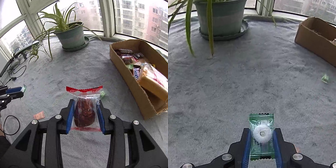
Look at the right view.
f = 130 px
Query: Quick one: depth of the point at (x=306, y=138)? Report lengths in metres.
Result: About 0.189 m
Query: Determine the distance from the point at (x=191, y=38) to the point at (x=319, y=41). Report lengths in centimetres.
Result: About 36.6 cm
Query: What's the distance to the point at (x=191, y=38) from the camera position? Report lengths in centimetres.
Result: About 34.6 cm
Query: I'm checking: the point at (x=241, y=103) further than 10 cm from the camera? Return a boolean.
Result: True
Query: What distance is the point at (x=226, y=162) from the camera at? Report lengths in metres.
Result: About 0.067 m
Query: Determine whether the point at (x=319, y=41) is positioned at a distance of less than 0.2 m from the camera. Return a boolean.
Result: False
